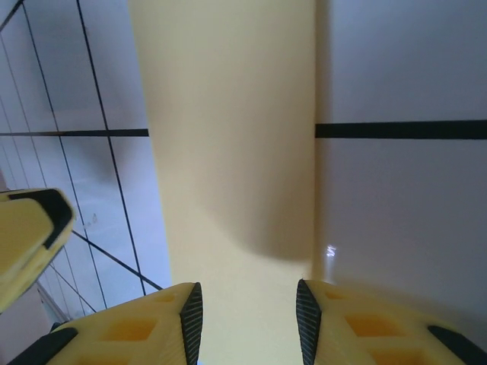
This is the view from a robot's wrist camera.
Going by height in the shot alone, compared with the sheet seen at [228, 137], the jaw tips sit lower.
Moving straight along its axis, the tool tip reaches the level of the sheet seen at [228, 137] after 0.039 m.
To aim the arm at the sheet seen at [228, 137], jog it 0.008 m left and 0.039 m up.
